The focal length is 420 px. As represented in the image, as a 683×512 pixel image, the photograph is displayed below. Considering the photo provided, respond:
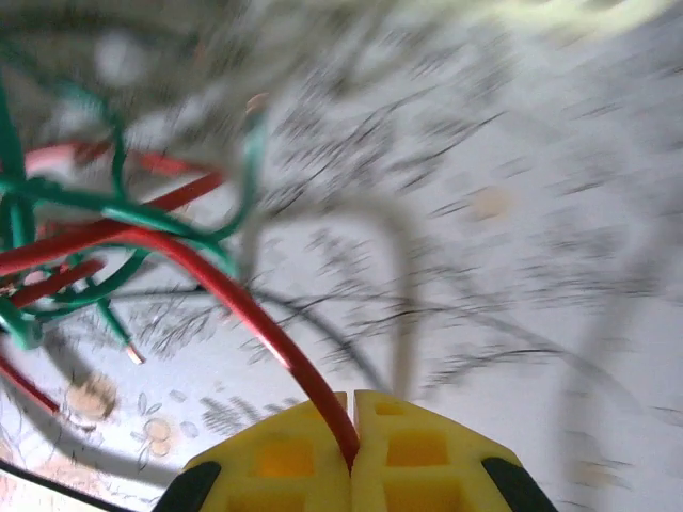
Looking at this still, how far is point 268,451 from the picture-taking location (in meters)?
0.071

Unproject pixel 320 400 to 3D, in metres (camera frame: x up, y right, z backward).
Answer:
(-0.024, -0.004, -0.068)

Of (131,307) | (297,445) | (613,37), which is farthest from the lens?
(131,307)

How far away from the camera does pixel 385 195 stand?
0.127m

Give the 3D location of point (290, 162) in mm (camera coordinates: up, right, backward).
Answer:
(29, -17, -129)

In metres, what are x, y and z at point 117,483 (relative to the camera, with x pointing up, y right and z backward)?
(-0.080, -0.080, -0.144)

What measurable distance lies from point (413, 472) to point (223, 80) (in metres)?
0.121

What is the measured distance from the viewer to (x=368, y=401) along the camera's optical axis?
84 millimetres

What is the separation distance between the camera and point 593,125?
11.9 cm

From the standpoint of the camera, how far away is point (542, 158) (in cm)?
12.2

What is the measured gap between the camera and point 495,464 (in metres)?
0.062

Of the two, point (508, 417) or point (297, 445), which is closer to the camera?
point (297, 445)

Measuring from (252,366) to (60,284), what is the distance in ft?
0.205

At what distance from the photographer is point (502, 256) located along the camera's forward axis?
0.410ft

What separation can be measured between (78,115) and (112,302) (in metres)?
0.063

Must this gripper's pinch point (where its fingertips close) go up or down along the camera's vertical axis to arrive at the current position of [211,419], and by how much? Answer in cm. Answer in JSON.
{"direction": "down", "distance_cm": 1.9}

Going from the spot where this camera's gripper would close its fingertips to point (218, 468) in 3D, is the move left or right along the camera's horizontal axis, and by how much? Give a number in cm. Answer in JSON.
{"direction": "left", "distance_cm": 2.0}

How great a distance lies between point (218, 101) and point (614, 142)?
119 mm

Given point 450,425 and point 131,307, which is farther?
point 131,307

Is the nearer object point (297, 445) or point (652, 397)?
point (297, 445)

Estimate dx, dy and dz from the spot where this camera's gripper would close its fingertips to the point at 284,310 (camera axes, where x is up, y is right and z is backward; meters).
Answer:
(0.018, -0.020, -0.040)

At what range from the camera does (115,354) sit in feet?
0.461

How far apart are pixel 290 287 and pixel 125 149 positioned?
0.231 ft

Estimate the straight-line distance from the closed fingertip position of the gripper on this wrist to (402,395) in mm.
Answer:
43

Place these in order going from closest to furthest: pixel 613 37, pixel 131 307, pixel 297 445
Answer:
1. pixel 297 445
2. pixel 613 37
3. pixel 131 307

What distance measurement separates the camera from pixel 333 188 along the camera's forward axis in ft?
0.422

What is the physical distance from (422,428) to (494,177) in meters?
0.080
